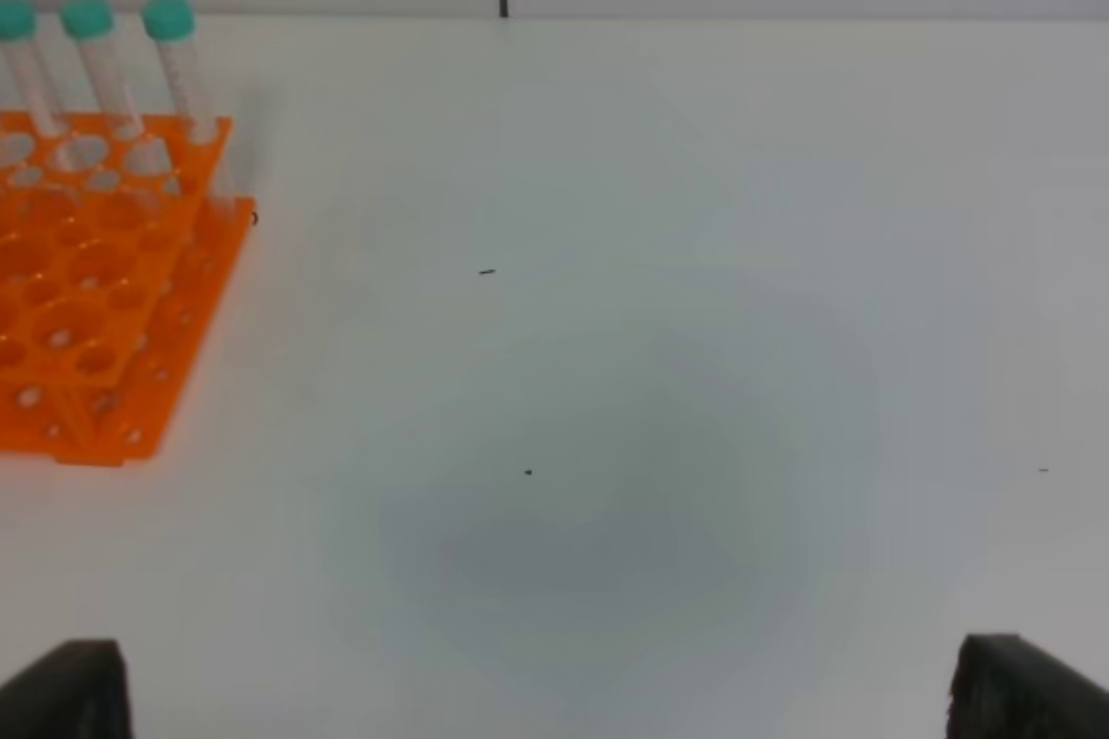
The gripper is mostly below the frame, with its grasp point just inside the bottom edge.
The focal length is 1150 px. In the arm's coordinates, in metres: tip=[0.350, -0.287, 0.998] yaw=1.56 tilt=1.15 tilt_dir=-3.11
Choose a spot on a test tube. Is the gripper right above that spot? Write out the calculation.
Test tube: pixel (166, 16)
Going straight down, the gripper lands: below the image
Gap right in the image ≈ -0.140 m
Gap up in the image ≈ 0.391 m
Image right, in the arm's axes = (cos(yaw), sin(yaw)) = (cos(1.56), sin(1.56)) = (0.011, 1.000)
Image up, in the arm's axes = (-sin(yaw), cos(yaw)) = (-1.000, 0.011)
Move = gap right × image right + gap up × image up = -0.140 × (0.011, 1.000) + 0.391 × (-1.000, 0.011) = (-0.393, -0.136) m
Goal = tip + move = (0.350, -0.287) + (-0.393, -0.136) = (-0.043, -0.423) m
Length of the move = √((-0.393)² + (-0.136)²) = 0.416 m
Lined up (within 0.02 m)? 0.416 ≥ 0.02, so no
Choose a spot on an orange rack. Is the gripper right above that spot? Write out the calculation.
Orange rack: pixel (56, 291)
Going straight down, the gripper lands: below the image
Gap right in the image ≈ -0.189 m
Gap up in the image ≈ 0.306 m
Image right, in the arm's axes = (cos(yaw), sin(yaw)) = (cos(1.56), sin(1.56)) = (0.011, 1.000)
Image up, in the arm's axes = (-sin(yaw), cos(yaw)) = (-1.000, 0.011)
Move = gap right × image right + gap up × image up = -0.189 × (0.011, 1.000) + 0.306 × (-1.000, 0.011) = (-0.308, -0.186) m
Goal = tip + move = (0.350, -0.287) + (-0.308, -0.186) = (0.042, -0.473) m
Length of the move = √((-0.308)² + (-0.186)²) = 0.360 m
Lined up (within 0.02 m)? 0.360 ≥ 0.02, so no
